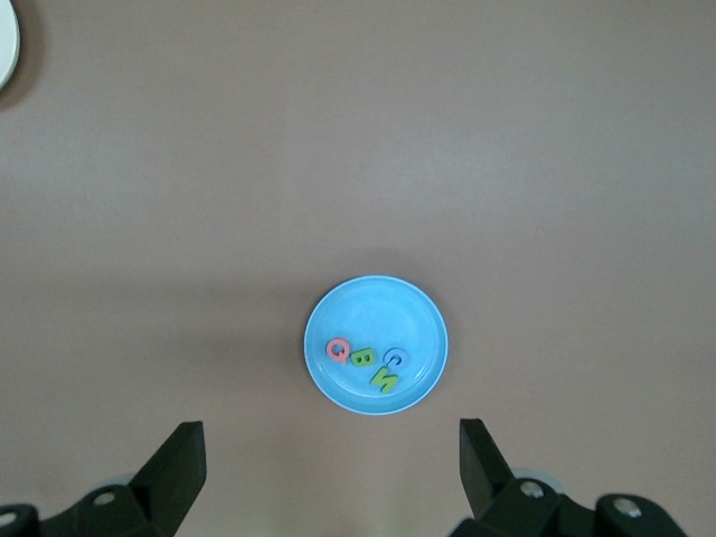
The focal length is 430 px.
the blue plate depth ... 61.5 cm
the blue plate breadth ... 19.8 cm
